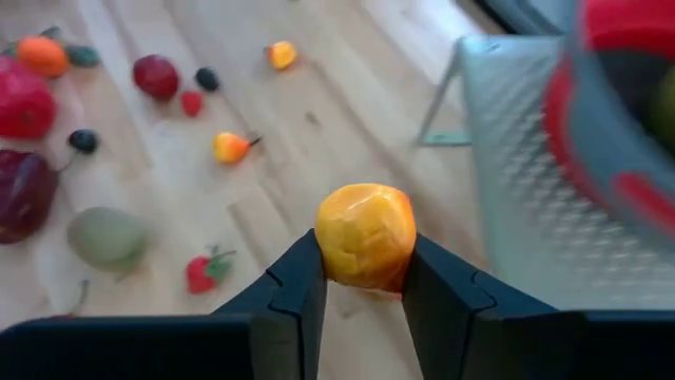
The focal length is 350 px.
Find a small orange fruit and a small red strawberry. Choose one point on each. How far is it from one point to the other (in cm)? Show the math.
Small orange fruit: at (364, 228), depth ~ 8.6 cm
Small red strawberry: at (207, 268), depth ~ 30.1 cm
Offset across the image ~ 13.5 cm
Depth offset = 30.1 - 8.6 = 21.5 cm
Straight-line distance = sqrt(offset across the image**2 + depth offset**2) = sqrt(13.5**2 + 21.5**2) = 25.4 cm
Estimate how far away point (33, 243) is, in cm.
32.8
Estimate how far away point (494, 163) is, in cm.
22.1
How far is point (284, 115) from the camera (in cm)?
38.5
